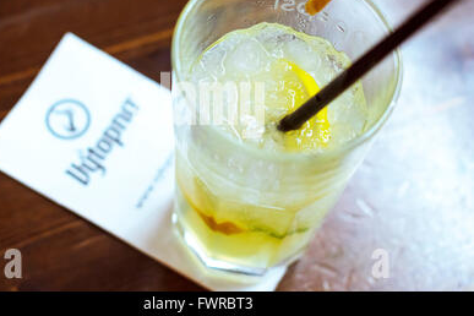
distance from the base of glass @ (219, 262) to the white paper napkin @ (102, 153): 0.078 metres
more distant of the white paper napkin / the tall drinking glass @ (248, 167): the white paper napkin
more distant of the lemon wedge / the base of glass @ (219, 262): the base of glass
